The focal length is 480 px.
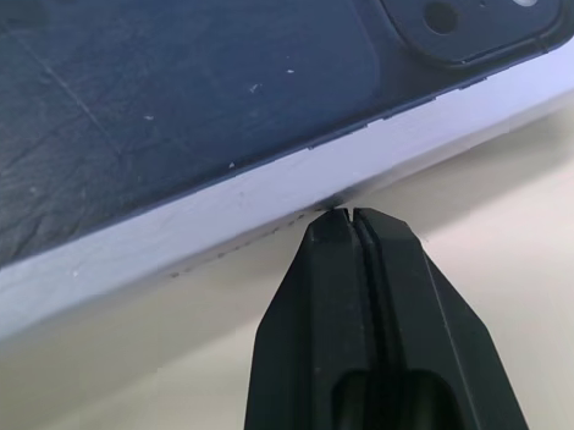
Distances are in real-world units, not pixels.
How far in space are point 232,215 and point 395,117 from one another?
34 mm

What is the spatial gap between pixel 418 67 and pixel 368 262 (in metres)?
0.039

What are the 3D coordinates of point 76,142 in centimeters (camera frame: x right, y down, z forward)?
(-3.3, -1.2, 7.7)

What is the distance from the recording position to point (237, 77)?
83mm

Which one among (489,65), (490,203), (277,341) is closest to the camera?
(277,341)

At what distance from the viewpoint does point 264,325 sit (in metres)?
0.070

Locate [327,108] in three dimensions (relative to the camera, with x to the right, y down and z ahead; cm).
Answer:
(0.7, -1.9, 8.4)

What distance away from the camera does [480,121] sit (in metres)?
0.089

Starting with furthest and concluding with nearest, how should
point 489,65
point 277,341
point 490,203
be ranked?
point 490,203 > point 489,65 > point 277,341

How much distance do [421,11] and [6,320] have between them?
3.49 inches

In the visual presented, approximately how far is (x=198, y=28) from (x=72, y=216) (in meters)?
0.038

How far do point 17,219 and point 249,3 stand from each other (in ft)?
0.173

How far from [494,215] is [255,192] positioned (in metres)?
0.083

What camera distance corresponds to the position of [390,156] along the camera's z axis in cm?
8.4

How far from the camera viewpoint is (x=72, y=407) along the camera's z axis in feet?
0.358

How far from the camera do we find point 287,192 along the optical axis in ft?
0.268

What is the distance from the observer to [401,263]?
0.073 m

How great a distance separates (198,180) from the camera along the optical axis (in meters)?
0.079

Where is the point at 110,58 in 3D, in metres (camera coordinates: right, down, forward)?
(-0.029, -0.026, 0.080)

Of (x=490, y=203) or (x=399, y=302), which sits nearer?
(x=399, y=302)

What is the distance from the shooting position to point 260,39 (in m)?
0.084

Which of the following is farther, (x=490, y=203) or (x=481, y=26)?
(x=490, y=203)
